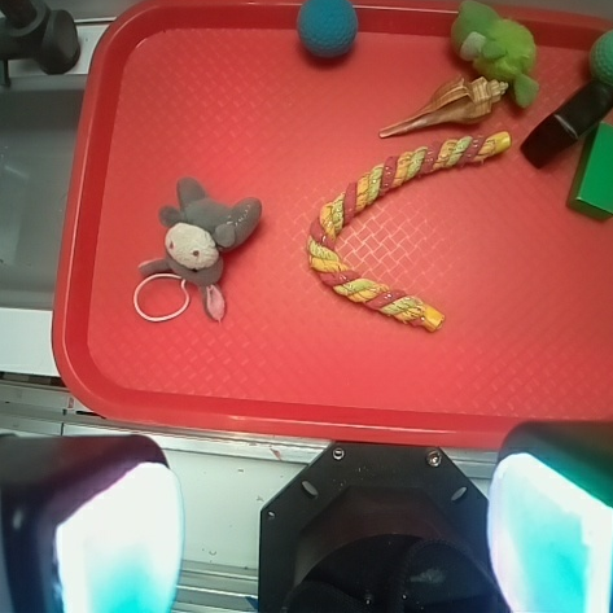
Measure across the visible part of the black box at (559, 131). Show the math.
Actual size ≈ 6.5 cm
Endpoints: (528, 160), (610, 87)
Apparent size = √((610 − 528)² + (160 − 87)²) = 110 px
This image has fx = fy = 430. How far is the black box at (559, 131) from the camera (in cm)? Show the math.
Depth = focal length × actual size / apparent size = 430 × 6.5 / 110 = 25.4 cm
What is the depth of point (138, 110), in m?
0.300
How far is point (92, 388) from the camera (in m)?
0.270
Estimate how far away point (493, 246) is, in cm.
28.3
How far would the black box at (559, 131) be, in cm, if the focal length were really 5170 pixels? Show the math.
Depth = focal length × actual size / apparent size = 5170 × 6.5 / 110 = 305.5 cm
